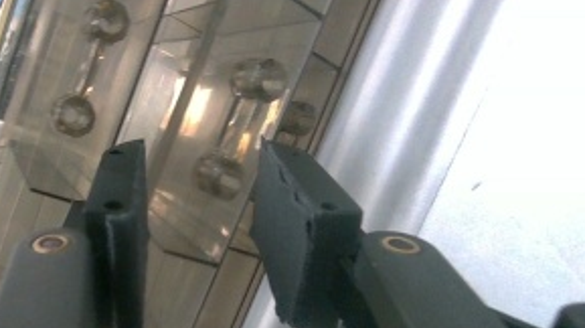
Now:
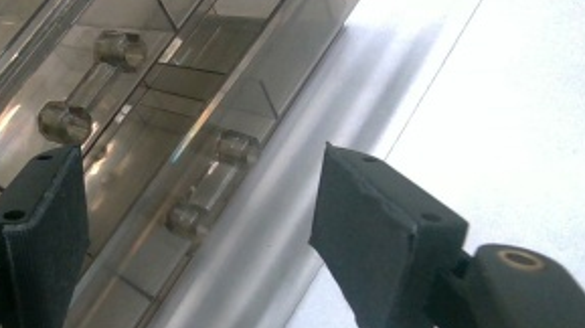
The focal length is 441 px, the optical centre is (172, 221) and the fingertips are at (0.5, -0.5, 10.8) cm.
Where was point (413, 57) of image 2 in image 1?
out of view
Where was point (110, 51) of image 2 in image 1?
[90, 29]
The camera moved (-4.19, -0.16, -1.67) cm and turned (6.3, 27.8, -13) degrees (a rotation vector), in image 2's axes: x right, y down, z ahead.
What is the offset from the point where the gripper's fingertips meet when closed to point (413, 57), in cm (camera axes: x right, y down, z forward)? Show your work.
In image 1: out of view, so can't triangulate
Depth ≈ 17.4 cm
Right of the camera = (x - centre x) × depth / focal length = (413 - 172) × 17.4 / 441 = 9.5 cm
Down from the camera = (y - centre y) × depth / focal length = (57 - 221) × 17.4 / 441 = -6.5 cm
Offset = (right, down, depth) - fingertips = (9.5, -6.5, 17.4) - (0.5, -0.5, 10.8) = (9.0, -6.0, 6.6) cm
Between the fingers? no
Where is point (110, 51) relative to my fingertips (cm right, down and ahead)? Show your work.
In image 1: (90, 29)
Lens distortion: small
With the camera's turn undone = (90, 29) rotated by (-6.3, -27.8, 13) degrees = (-109, 9)
Parallax in x = -109 - 110 = -219 px
Pixels from centre = -109 - 172 = -281 px
Depth = (focal length × move right - pixels from centre × move ahead) / parallax = (441 × (-4.19) - (-281) × (-1.67)) / (-219) = (-1847.79 - 469.27) / (-219) = -2317.06 / (-219) = 10.6 cm
Right of the camera = (x - centre x) × depth / focal length = (110 - 172) × 10.6 / 441 = -1.5 cm
Down from the camera = (y - centre y) × depth / focal length = (51 - 221) × 10.6 / 441 = -4.1 cm
Offset = (right, down, depth) - fingertips = (-1.5, -4.1, 10.6) - (0.5, -0.5, 10.8) = (-2.0, -3.6, -0.2) cm
Between the fingers? no
